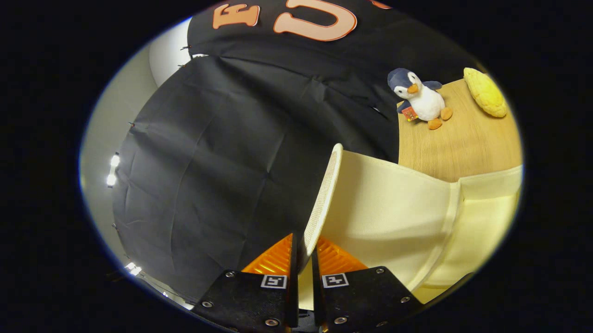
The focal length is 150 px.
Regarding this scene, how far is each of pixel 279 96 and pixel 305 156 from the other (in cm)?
38.2

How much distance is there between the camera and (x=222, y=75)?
1.842ft

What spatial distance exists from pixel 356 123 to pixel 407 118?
0.430 meters

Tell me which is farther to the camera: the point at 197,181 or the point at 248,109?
the point at 248,109

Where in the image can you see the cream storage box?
(416, 221)

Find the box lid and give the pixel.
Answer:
(324, 199)

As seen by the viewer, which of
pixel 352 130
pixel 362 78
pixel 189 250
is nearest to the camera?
pixel 189 250

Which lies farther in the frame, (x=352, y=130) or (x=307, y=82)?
(x=352, y=130)

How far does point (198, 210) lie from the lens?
0.519 m

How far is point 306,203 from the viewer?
685 mm

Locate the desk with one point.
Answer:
[463, 139]

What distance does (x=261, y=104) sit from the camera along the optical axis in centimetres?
64.9

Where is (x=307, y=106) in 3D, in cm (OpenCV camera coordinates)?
(3.2, -38.9, 71.7)

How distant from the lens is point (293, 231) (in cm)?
65.0

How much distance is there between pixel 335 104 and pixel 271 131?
370mm

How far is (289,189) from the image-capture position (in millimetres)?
665

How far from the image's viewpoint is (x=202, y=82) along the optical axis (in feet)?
1.777

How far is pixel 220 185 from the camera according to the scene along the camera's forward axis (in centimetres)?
56.6

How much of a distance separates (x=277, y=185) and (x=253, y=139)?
252 mm

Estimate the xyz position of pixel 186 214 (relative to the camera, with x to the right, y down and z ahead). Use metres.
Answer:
(-0.500, 0.211, 0.493)
